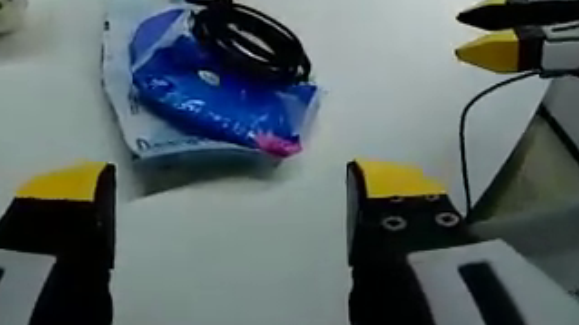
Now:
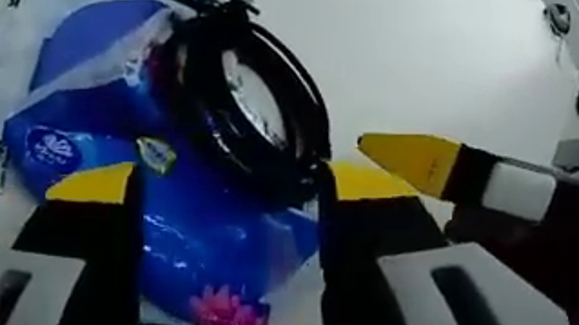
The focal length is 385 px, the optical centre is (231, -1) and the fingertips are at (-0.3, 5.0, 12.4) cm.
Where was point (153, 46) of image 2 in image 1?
[187, 28]
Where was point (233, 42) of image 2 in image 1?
[229, 17]
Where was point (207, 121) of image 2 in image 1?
[230, 53]
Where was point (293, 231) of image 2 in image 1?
[297, 97]
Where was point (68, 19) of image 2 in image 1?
[138, 28]
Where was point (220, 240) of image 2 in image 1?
[257, 109]
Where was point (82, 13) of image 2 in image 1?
[145, 23]
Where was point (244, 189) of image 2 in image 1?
[261, 82]
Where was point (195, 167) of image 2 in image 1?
[231, 77]
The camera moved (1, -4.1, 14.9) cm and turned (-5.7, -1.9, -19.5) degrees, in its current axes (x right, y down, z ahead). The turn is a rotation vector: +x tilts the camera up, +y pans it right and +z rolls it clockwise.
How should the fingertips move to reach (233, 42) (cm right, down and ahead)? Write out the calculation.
In image 1: (229, 17)
Lens distortion: small
Without the rotation = (229, 17) rotated by (5.7, 1.9, 19.5) degrees = (242, -20)
Shift in y = -20 − 42 = -62 px
Pixels from centre = -20 − (-1) = -19 px
Depth = (focal length × move down − pixels from centre × move ahead) / shift = (385 × (-4.1) − (-19) × 14.9) / (-62) = (-1578.5 − (-283.1)) / (-62) = -1295.4 / (-62) = 20.9 cm
Right of the camera = (x − centre x) × depth / focal length = (233 − 231) × 20.9 / 385 = 0.1 cm
Down from the camera = (y − centre y) × depth / focal length = (42 − (-1)) × 20.9 / 385 = 2.3 cm
Offset = (right, down, depth) − fingertips = (0.1, 2.3, 20.9) − (-0.3, 5.0, 12.4) = (0.4, -2.7, 8.5) cm
Would the fingertips close on that exact spot? no
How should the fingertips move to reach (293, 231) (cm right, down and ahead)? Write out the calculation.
In image 1: (297, 97)
Lens distortion: too large to triangulate
Depth ≈ 14.4 cm
Right of the camera ≈ 2.7 cm
Down from the camera ≈ 10.1 cm
Offset = (right, down, depth) − fingertips = (2.7, 10.1, 14.4) − (-0.3, 5.0, 12.4) = (3.0, 5.1, 2.0) cm
Would the fingertips close on that exact spot? no
